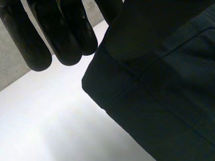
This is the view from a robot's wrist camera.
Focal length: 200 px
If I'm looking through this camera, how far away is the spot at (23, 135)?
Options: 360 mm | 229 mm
360 mm
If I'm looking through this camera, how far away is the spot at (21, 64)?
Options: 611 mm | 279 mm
611 mm
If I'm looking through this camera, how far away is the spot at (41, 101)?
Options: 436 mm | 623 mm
436 mm
